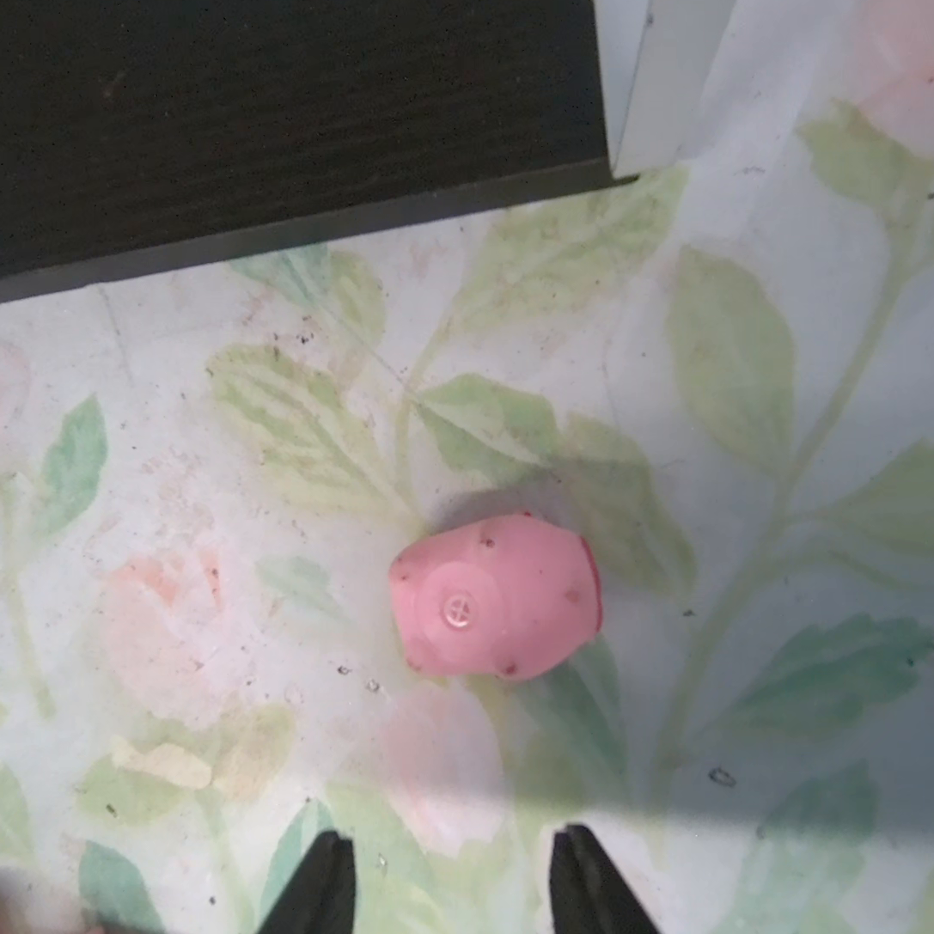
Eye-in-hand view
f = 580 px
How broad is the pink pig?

0.042 m

